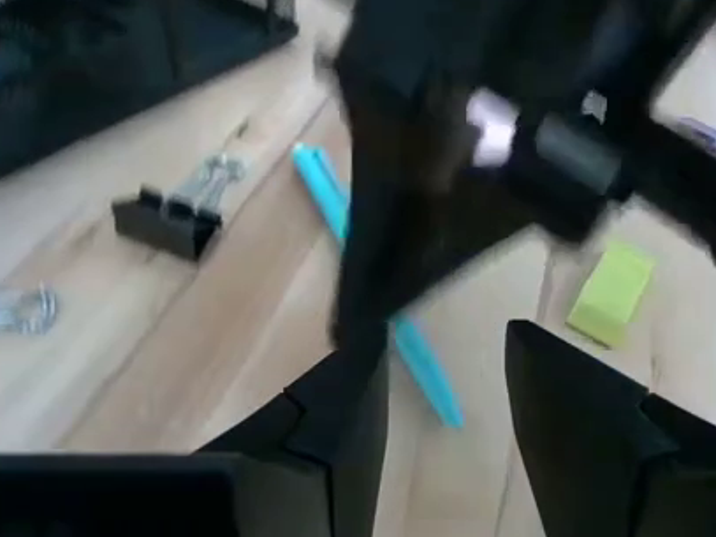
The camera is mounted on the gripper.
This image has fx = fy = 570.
Operator: Euclidean distance, fingertips → the pen at (426, 370) (centimetres)? No need to be exact. Just the number.
Robot: 8
